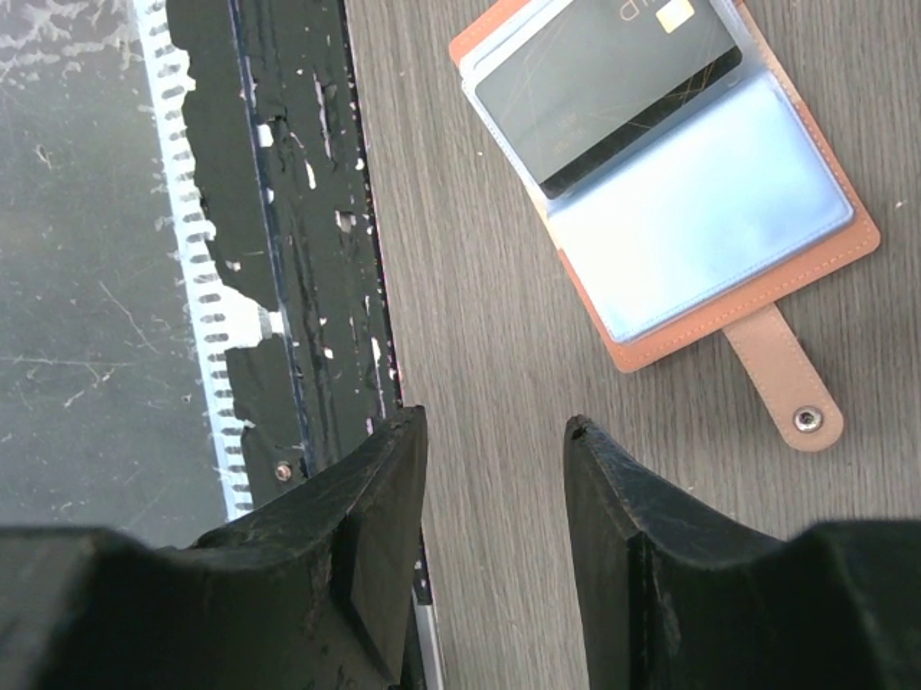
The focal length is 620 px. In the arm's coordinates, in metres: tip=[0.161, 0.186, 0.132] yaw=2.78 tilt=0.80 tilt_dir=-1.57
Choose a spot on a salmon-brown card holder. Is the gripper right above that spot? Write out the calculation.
Salmon-brown card holder: pixel (599, 230)
Going straight down, the gripper lands at: (598, 357)
Gap right in the image ≈ 0.003 m
Gap up in the image ≈ 0.052 m
Image right, in the arm's axes = (cos(yaw), sin(yaw)) = (cos(2.78), sin(2.78)) = (-0.935, 0.354)
Image up, in the arm's axes = (-sin(yaw), cos(yaw)) = (-0.354, -0.935)
Move = gap right × image right + gap up × image up = 0.003 × (-0.935, 0.354) + 0.052 × (-0.354, -0.935) = (-0.021, -0.048) m
Goal = tip + move = (0.161, 0.186) + (-0.021, -0.048) = (0.140, 0.138) m
Length of the move = √((-0.021)² + (-0.048)²) = 0.052 m
Lined up (within 0.02 m)? 0.052 ≥ 0.02, so no
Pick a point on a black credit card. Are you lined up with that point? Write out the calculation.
Black credit card: pixel (620, 61)
Going straight down, the gripper lands at: (598, 357)
Gap right in the image ≈ 0.011 m
Gap up in the image ≈ 0.112 m
Image right, in the arm's axes = (cos(yaw), sin(yaw)) = (cos(2.78), sin(2.78)) = (-0.935, 0.354)
Image up, in the arm's axes = (-sin(yaw), cos(yaw)) = (-0.354, -0.935)
Move = gap right × image right + gap up × image up = 0.011 × (-0.935, 0.354) + 0.112 × (-0.354, -0.935) = (-0.050, -0.101) m
Goal = tip + move = (0.161, 0.186) + (-0.050, -0.101) = (0.111, 0.085) m
Length of the move = √((-0.050)² + (-0.101)²) = 0.113 m
Lined up (within 0.02 m)? 0.113 ≥ 0.02, so no
